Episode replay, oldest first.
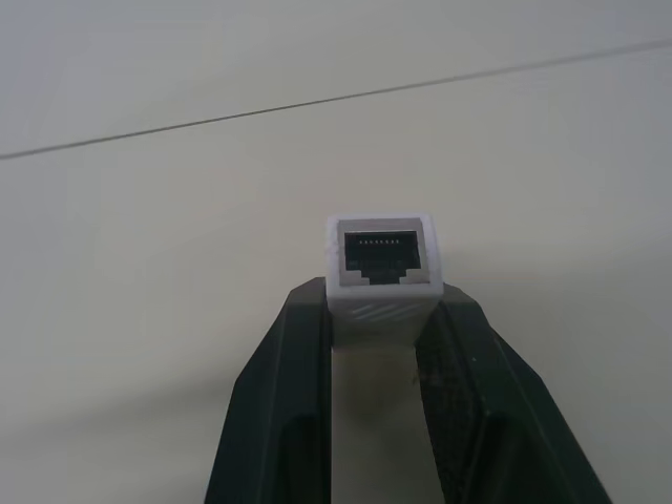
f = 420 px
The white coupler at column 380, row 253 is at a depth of 3.0in.
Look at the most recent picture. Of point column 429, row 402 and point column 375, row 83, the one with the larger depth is point column 375, row 83.
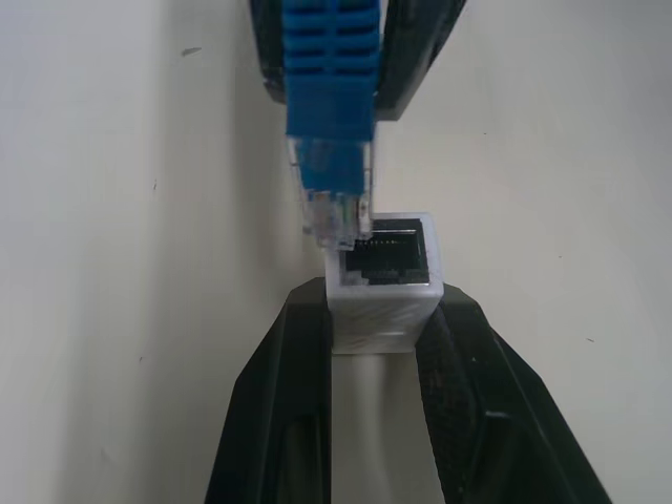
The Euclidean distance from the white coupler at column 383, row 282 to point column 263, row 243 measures 1.7in.
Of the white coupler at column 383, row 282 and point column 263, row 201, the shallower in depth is the white coupler at column 383, row 282.
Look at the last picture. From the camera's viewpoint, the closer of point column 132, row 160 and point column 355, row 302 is point column 355, row 302.
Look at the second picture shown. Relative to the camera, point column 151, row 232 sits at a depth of 4.2in.
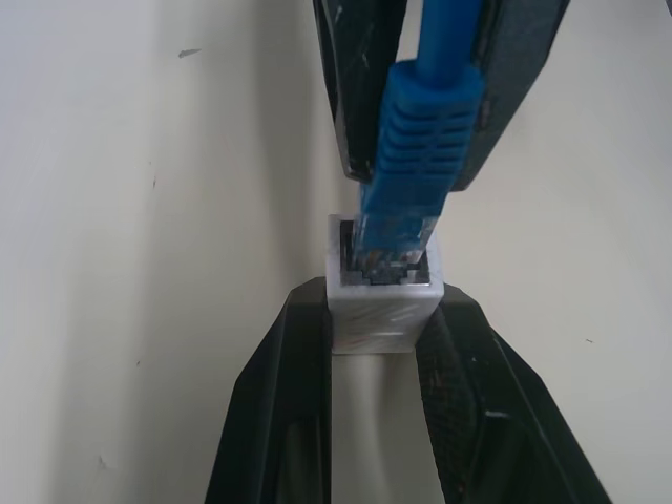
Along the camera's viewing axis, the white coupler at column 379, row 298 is 2.9in out.
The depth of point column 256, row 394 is 2.5in.
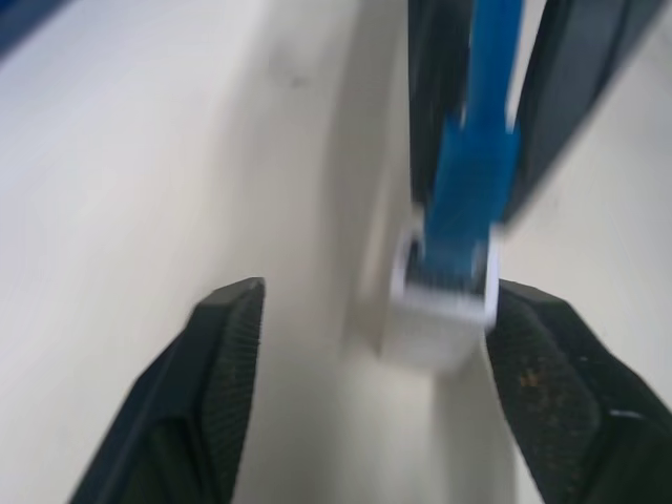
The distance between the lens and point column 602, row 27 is 2.4in.
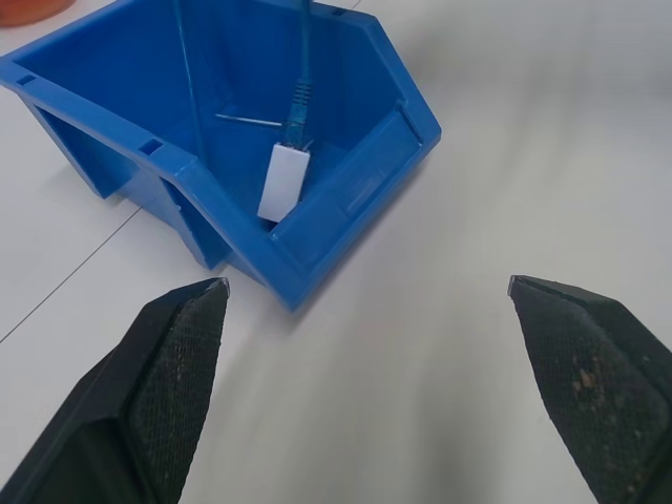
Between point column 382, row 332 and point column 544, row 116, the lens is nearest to point column 382, row 332.
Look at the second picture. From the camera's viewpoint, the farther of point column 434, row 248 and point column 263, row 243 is point column 263, row 243.
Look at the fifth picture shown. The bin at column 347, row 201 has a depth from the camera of 7.0in.
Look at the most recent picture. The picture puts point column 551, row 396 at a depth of 3.3in.
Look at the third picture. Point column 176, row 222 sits 4.4in from the camera.
